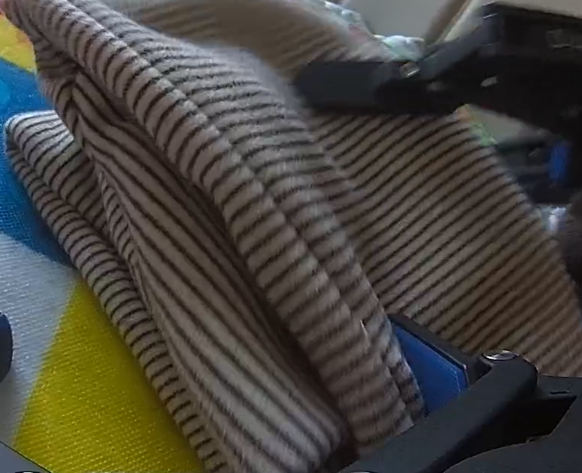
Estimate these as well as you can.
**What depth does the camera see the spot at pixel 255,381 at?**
0.127 meters.

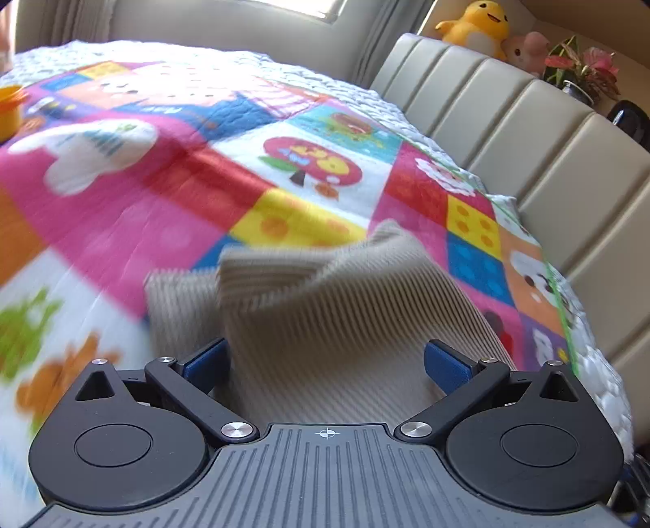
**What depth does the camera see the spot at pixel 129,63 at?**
0.474 meters.

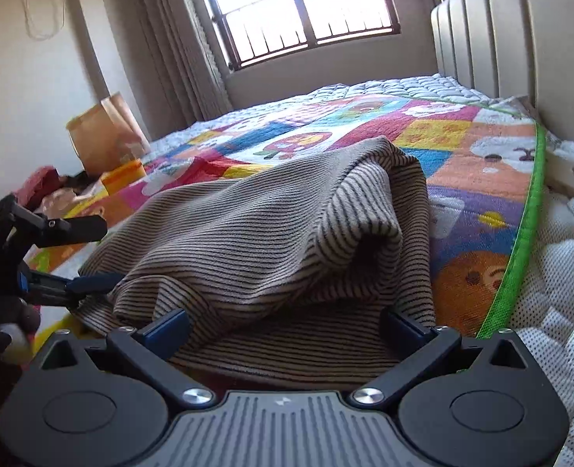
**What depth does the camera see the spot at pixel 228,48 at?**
2.067 meters.

